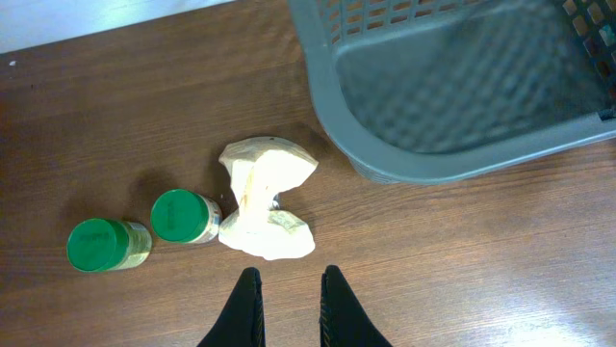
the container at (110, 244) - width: 6.2 cm
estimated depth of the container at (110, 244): 38.3 cm
